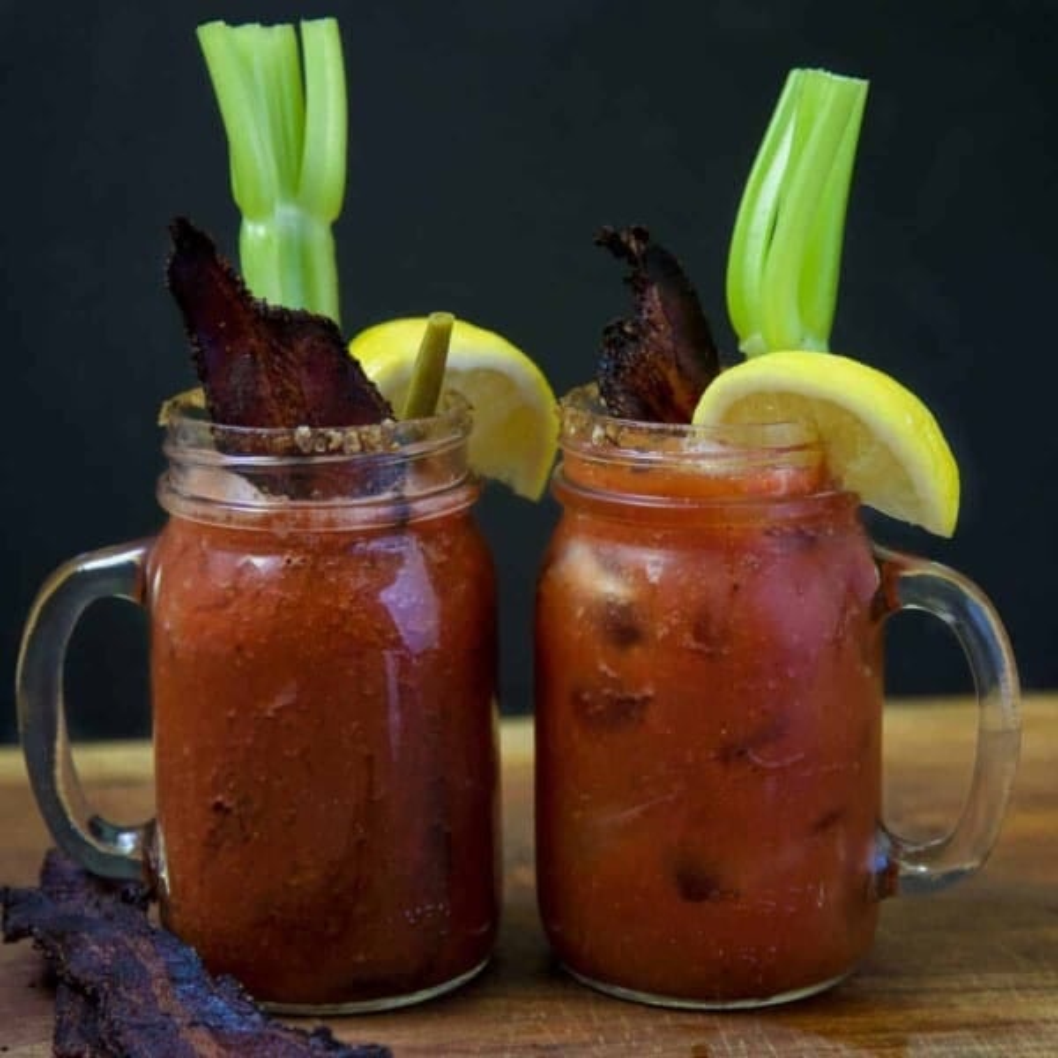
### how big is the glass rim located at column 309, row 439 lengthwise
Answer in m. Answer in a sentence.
My estimate is 0.069 m.

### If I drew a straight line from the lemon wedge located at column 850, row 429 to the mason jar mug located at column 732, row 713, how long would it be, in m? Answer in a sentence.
I get 0.069 m.

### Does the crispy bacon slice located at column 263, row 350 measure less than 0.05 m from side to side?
Yes.

